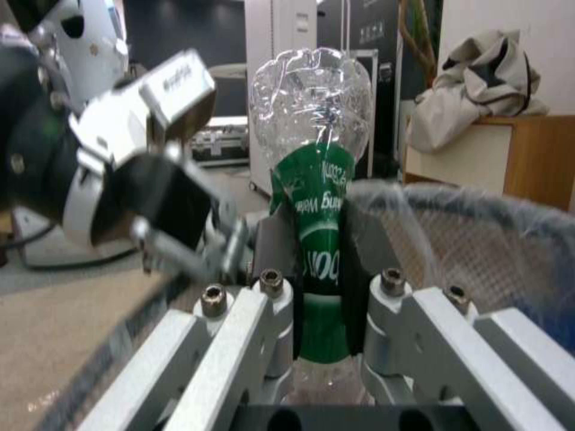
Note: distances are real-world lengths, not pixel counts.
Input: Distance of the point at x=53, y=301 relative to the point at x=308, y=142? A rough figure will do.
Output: 127 cm.
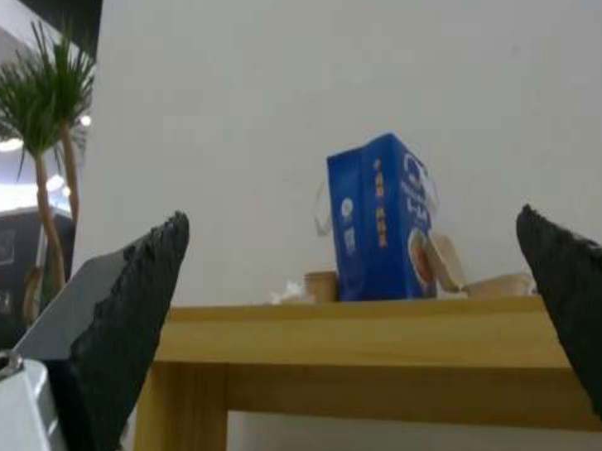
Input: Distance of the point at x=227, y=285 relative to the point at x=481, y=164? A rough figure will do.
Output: 95 cm.
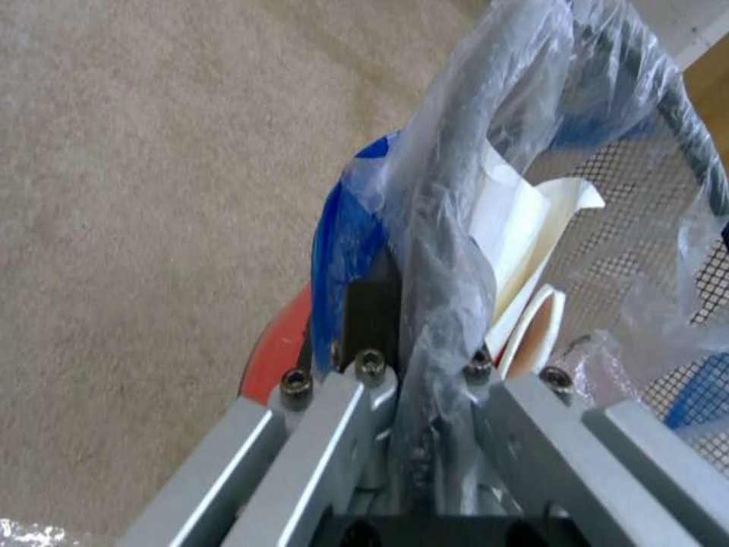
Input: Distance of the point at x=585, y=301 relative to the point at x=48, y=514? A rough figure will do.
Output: 43 cm.
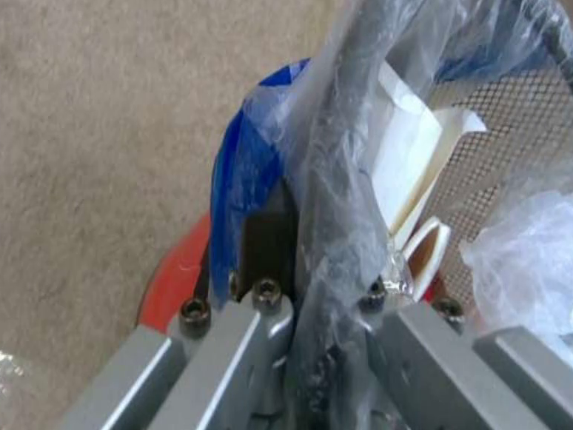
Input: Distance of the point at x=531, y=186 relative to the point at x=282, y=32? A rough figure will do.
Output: 40 cm.
